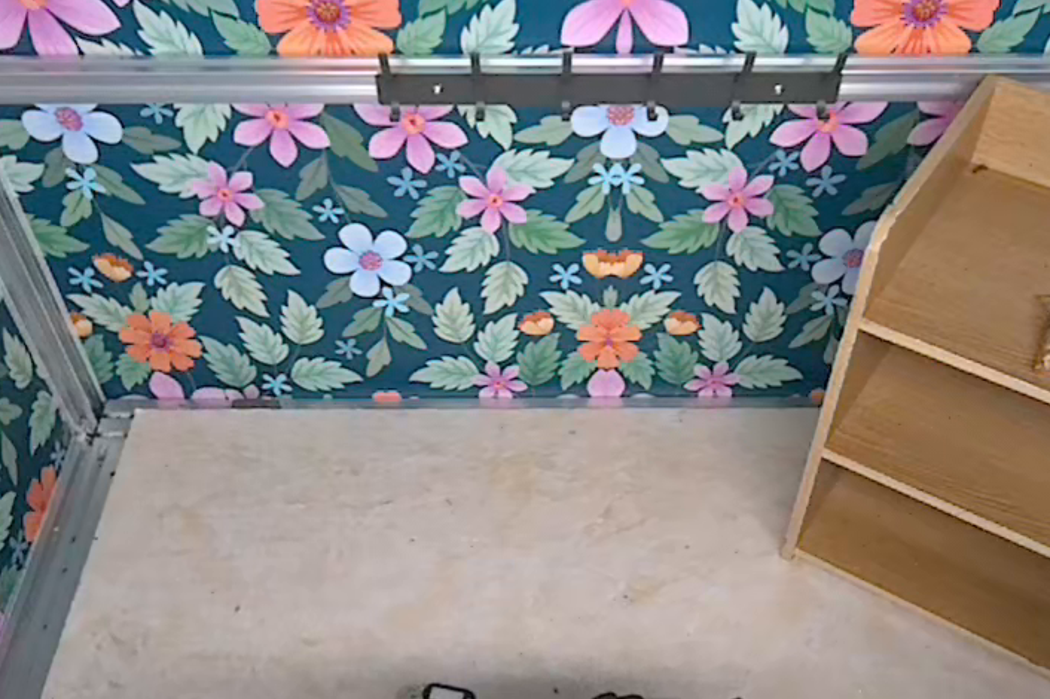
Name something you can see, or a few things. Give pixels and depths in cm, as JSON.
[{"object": "black tag key", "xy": [445, 696], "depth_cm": 99.4}]
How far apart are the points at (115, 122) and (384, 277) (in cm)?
28.9
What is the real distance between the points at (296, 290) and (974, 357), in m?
0.682
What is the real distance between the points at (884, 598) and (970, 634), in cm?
8.4
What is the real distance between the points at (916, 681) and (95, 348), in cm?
93.5
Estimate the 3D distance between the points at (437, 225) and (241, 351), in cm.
28.4
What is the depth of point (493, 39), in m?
0.938
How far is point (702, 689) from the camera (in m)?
1.005
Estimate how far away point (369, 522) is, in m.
1.134
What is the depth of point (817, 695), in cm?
101.6
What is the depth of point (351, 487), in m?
1.164
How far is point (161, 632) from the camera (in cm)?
104.7
